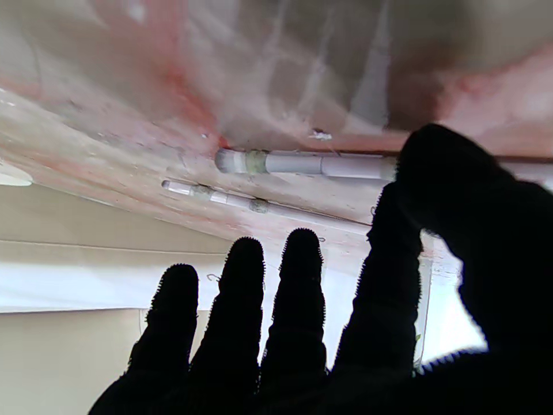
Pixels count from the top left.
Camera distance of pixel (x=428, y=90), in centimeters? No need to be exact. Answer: 8 centimeters
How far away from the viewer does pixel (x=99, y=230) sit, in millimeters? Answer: 434 millimeters
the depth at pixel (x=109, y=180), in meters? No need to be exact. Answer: 0.29 meters
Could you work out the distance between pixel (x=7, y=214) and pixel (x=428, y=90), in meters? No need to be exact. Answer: 0.45 meters
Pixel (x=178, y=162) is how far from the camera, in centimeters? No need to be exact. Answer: 19 centimeters
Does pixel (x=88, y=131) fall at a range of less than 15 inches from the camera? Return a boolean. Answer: true
